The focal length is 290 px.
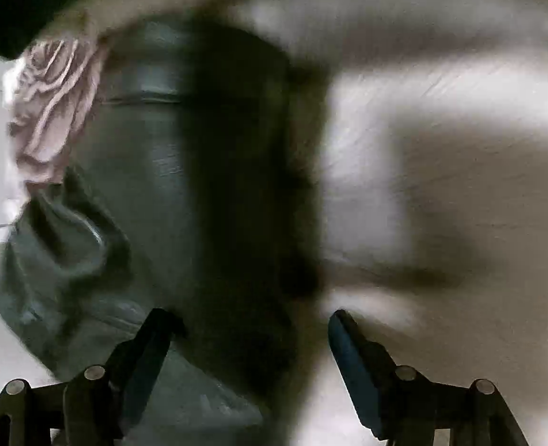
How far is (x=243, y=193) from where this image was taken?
90 mm

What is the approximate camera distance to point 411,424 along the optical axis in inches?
1.90

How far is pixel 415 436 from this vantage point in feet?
0.146

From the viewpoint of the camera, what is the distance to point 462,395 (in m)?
0.058

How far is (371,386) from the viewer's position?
64mm

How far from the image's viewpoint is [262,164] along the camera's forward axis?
89mm

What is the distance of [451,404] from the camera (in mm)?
56

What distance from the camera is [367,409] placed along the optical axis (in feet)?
0.210
